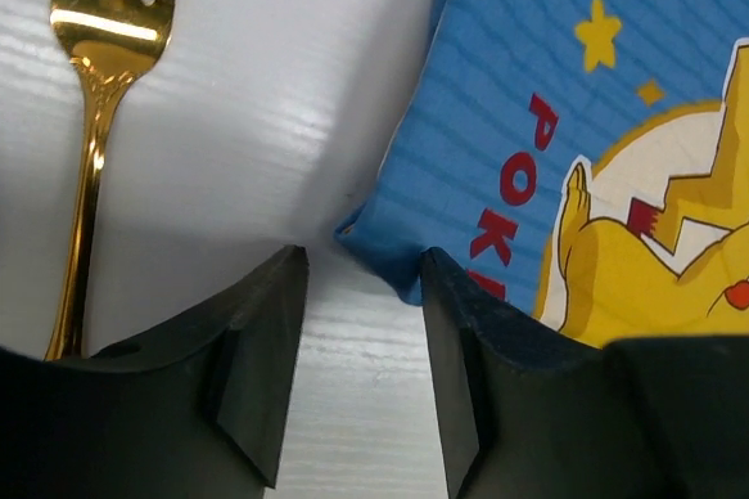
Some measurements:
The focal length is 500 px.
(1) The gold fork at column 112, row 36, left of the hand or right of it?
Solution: That's left.
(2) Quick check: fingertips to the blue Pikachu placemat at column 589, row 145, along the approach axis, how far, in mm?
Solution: The blue Pikachu placemat at column 589, row 145 is 57 mm ahead.
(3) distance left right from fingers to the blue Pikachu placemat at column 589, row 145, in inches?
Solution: Just about 3.4 in to the right.
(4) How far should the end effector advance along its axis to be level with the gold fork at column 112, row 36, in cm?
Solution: Close to 2.6 cm.
